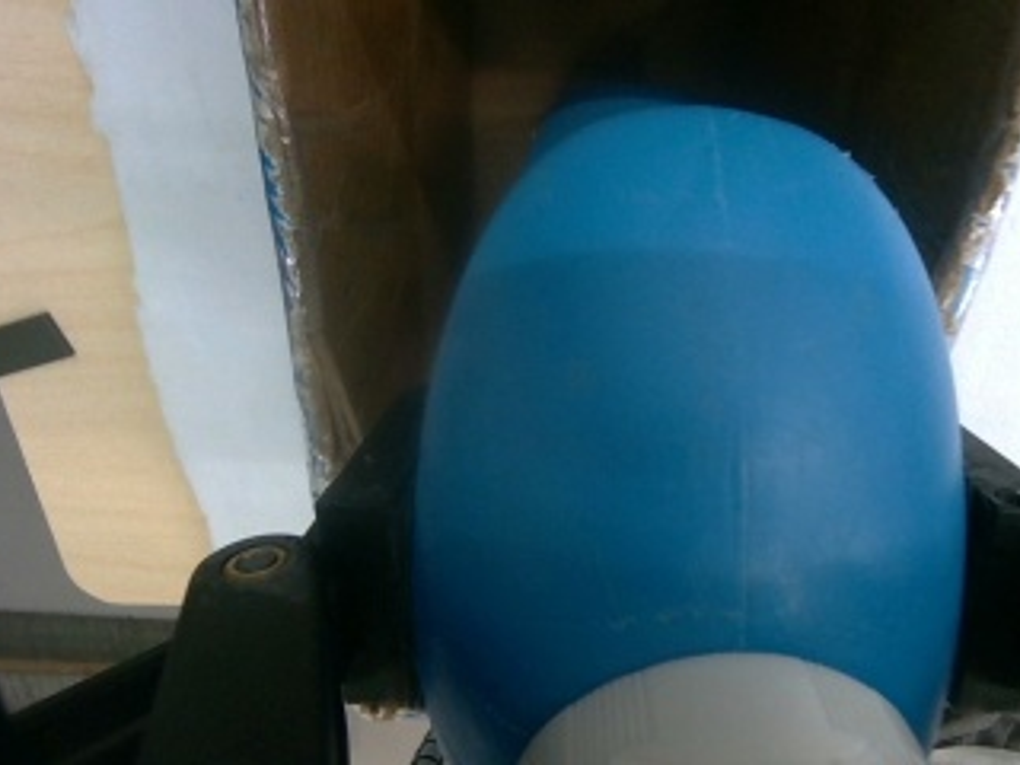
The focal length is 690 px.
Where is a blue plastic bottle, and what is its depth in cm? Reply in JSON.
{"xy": [693, 473], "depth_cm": 6.5}
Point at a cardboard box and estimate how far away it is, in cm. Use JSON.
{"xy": [406, 87], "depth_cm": 15.0}
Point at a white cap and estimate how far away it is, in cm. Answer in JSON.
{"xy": [731, 709], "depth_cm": 5.5}
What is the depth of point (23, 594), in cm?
114.3
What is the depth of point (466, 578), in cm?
6.8
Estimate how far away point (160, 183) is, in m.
0.257
